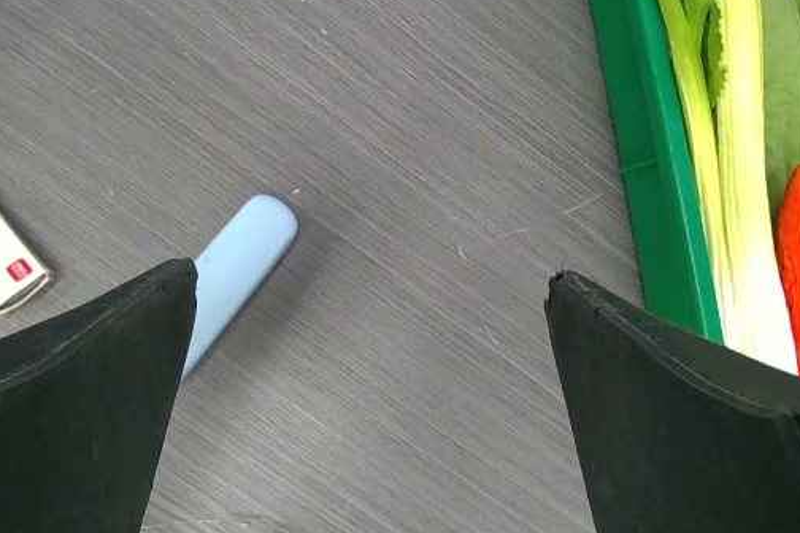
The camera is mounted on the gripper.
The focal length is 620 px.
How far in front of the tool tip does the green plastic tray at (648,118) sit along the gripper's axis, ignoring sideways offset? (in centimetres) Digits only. 16.8
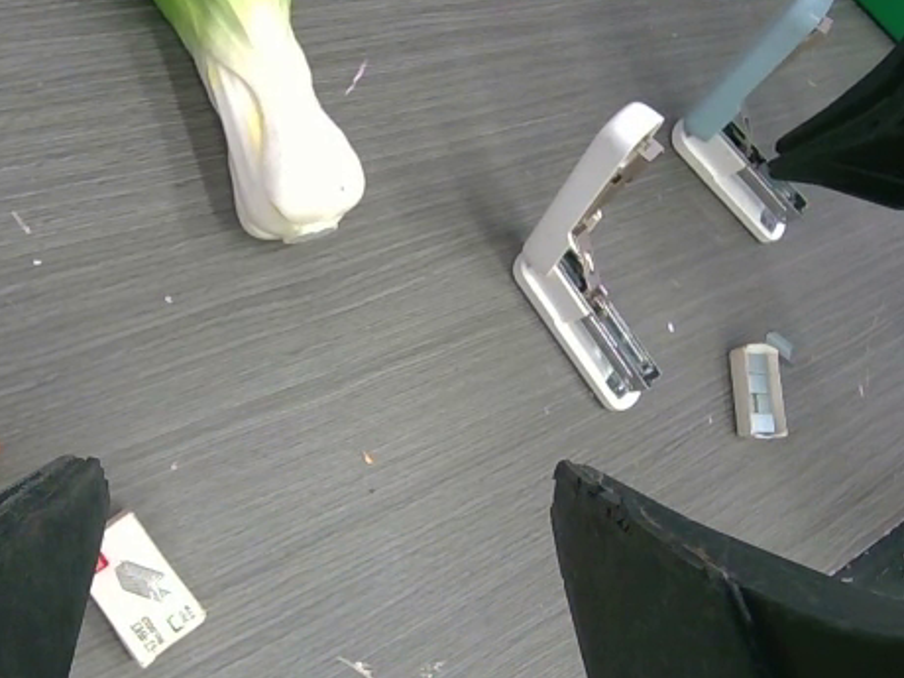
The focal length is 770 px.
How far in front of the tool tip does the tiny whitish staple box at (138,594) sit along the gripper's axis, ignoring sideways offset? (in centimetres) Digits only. 4.8
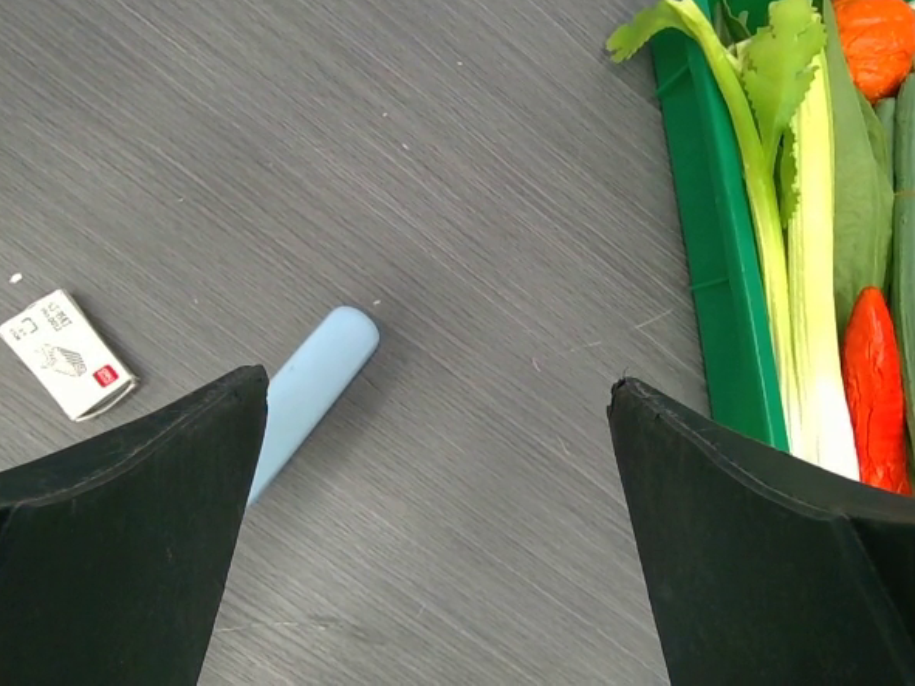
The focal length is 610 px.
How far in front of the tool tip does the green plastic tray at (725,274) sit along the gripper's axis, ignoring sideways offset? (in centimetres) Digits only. 14.9
